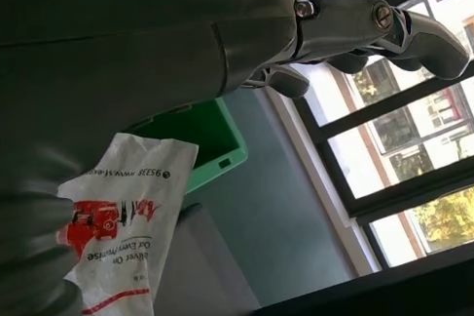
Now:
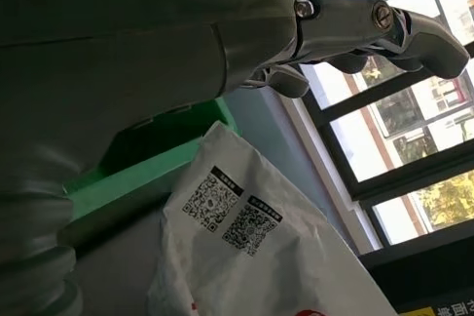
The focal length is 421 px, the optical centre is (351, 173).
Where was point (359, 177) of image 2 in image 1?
[356, 194]
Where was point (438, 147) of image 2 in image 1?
[434, 165]
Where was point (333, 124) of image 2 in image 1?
[331, 141]
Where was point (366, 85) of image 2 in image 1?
[363, 102]
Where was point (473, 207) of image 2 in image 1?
[468, 223]
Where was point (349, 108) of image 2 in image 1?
[347, 126]
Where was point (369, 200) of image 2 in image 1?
[366, 217]
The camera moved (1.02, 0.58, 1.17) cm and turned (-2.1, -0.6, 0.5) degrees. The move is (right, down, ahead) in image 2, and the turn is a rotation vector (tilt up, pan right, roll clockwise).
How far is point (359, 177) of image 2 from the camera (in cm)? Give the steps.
Match in image 1: (356, 194)
Lens distortion: small
With the camera's turn undone = (356, 194) rotated by (2.1, 0.6, -0.5) degrees = (361, 178)
Parallax in x = 361 - 359 = 2 px, too small to triangulate
Estimated depth ≈ 323.2 cm
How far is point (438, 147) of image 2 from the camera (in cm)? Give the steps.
Match in image 1: (434, 165)
Lens distortion: small
With the camera's turn undone = (434, 165) rotated by (2.1, 0.6, -0.5) degrees = (439, 149)
Parallax in y = 149 - 147 = 2 px, too small to triangulate
Estimated depth ≈ 305.7 cm
